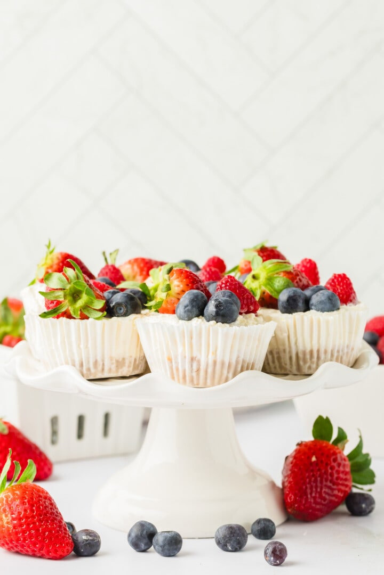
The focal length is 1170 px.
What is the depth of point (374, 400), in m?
0.726
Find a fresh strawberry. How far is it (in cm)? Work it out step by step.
Position in the image: (322, 473)
Edge pixels: (291, 515), (360, 435)
Apparent span = √((360 - 291)² + (515 - 435)²) = 106 px
Real span ≈ 5.6 cm
Depth = focal length × real span / apparent span = 1170 × 5.6 / 106 = 61.8 cm
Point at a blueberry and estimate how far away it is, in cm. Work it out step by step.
Position in the image: (222, 309)
Edge pixels: (204, 309), (239, 309)
Apparent span = 239 - 204 = 35 px
Real span ≈ 1.7 cm
Depth = focal length × real span / apparent span = 1170 × 1.7 / 35 = 56.8 cm
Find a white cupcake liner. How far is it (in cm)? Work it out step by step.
Position in the image: (202, 347)
Edge pixels: (142, 344), (265, 351)
Apparent span = √((265 - 142)² + (351 - 344)²) = 123 px
Real span ≈ 6.1 cm
Depth = focal length × real span / apparent span = 1170 × 6.1 / 123 = 58.0 cm
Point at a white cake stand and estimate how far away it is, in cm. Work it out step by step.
Position in the image: (188, 443)
Edge pixels: (9, 371), (364, 377)
Apparent span = √((364 - 9)² + (377 - 371)²) = 355 px
Real span ≈ 18.6 cm
Depth = focal length × real span / apparent span = 1170 × 18.6 / 355 = 61.3 cm
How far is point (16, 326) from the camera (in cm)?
76.0
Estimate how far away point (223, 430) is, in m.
0.630
